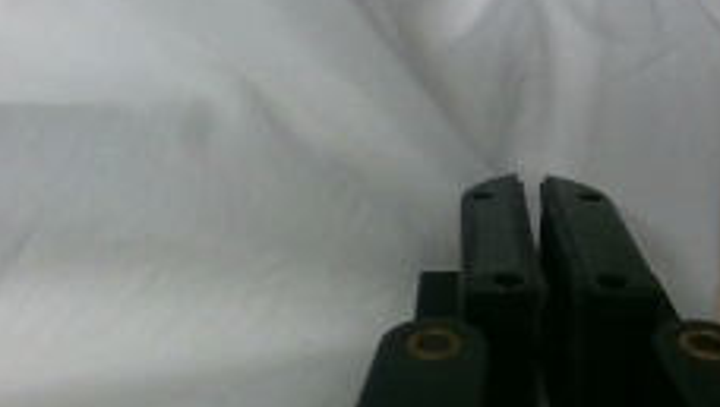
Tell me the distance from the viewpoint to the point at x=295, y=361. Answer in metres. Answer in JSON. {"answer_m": 0.102}
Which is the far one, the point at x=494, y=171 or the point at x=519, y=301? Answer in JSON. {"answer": "point at x=494, y=171"}
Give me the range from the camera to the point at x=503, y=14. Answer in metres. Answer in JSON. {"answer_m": 0.124}
